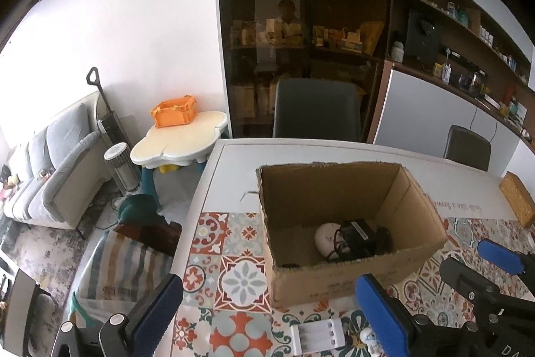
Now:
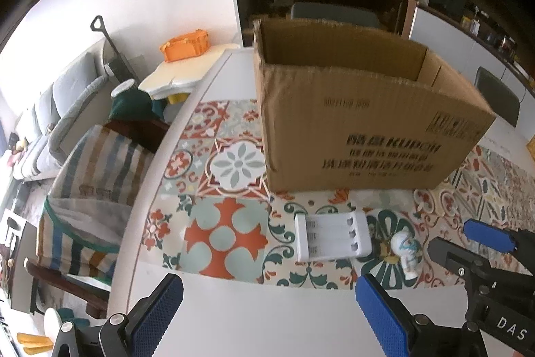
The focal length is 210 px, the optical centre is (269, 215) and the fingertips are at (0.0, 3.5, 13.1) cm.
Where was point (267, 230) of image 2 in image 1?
[271, 335]
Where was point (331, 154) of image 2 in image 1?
[316, 291]
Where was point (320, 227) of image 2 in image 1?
[309, 331]
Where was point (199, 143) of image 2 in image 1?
[208, 259]
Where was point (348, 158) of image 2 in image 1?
[328, 291]
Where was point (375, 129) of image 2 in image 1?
[348, 278]
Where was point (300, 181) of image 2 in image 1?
[293, 300]
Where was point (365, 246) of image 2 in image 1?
[340, 342]
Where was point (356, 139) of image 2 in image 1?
[334, 285]
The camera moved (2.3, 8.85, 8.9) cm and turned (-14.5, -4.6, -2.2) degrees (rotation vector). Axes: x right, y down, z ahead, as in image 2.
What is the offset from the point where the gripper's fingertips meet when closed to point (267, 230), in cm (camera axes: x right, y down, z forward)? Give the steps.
Same point in image 1: (271, 335)
Lens distortion: too large to triangulate
Estimated depth ≈ 22.1 cm
Right of the camera = (x − centre x) × depth ÷ focal length = (267 − 269) × 22.1 ÷ 210 = -0.2 cm
Down from the camera = (y − centre y) × depth ÷ focal length = (230 − 215) × 22.1 ÷ 210 = 1.6 cm
From the fingertips = (right, down, depth) − fingertips = (-0.2, 1.6, 22.1) − (0.0, 3.5, 13.1) = (-0.2, -1.9, 9.0) cm
If I closed now, would that point be between the fingertips? no
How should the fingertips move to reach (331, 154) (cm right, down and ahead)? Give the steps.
Same point in image 1: (316, 291)
Lens distortion: too large to triangulate
Estimated depth ≈ 17.4 cm
Right of the camera ≈ 5.5 cm
Down from the camera ≈ -5.4 cm
From the fingertips = (right, down, depth) − fingertips = (5.5, -5.4, 17.4) − (0.0, 3.5, 13.1) = (5.5, -8.9, 4.3) cm
If I closed now, would that point be between the fingertips? no
